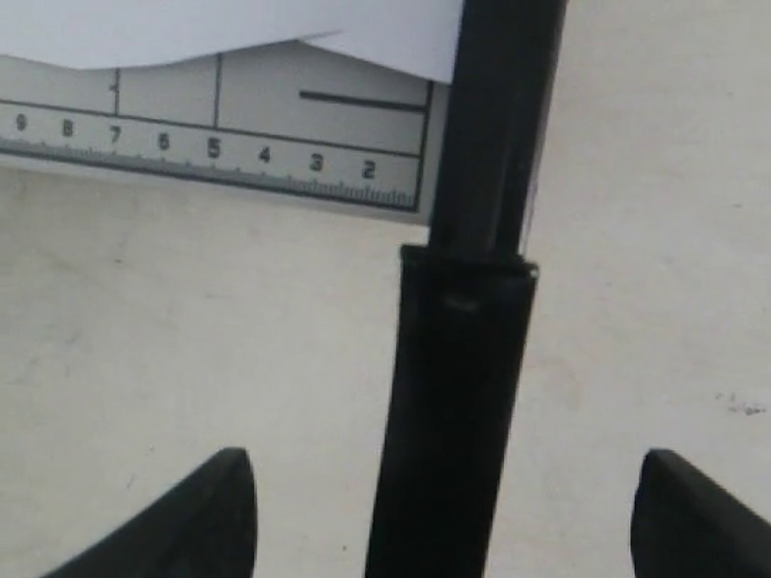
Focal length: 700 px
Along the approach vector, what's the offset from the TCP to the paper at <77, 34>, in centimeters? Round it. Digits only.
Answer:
4
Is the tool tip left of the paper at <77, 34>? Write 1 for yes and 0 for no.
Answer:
0
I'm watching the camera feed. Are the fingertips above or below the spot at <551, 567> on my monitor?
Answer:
above
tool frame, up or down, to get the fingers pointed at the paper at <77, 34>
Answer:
up
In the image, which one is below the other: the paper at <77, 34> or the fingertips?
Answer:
the fingertips
